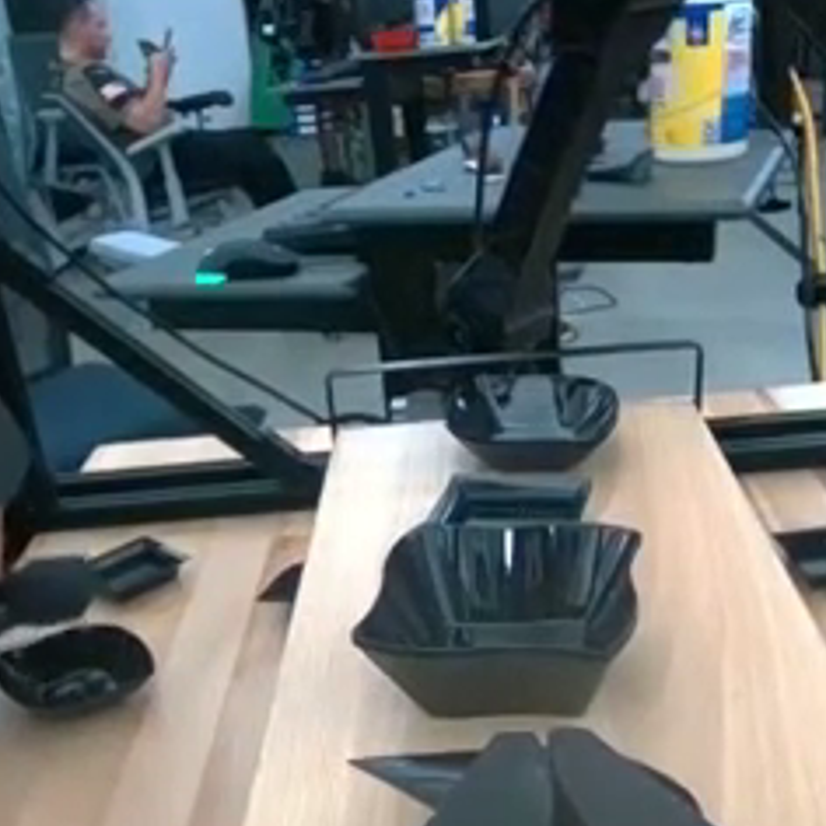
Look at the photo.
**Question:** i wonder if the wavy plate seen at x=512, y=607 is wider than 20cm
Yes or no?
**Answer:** no

